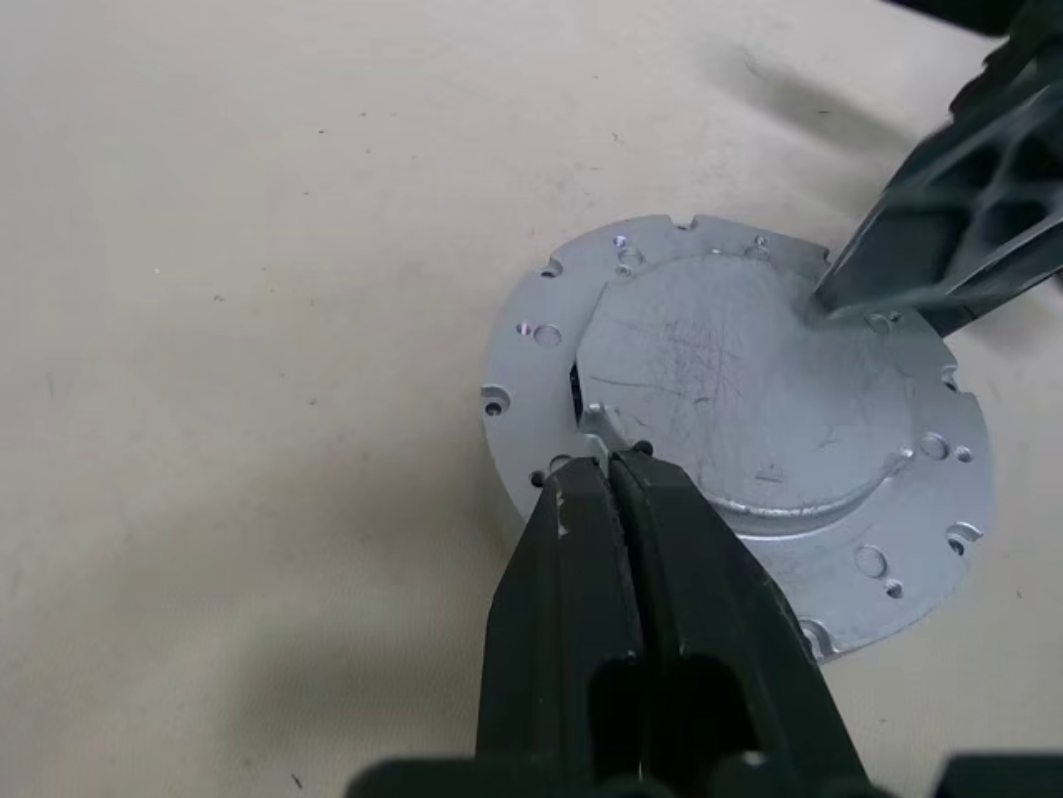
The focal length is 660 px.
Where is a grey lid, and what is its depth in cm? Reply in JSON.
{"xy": [749, 401], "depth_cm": 11.1}
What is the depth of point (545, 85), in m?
0.200
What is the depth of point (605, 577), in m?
0.067
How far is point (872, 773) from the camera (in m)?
0.115
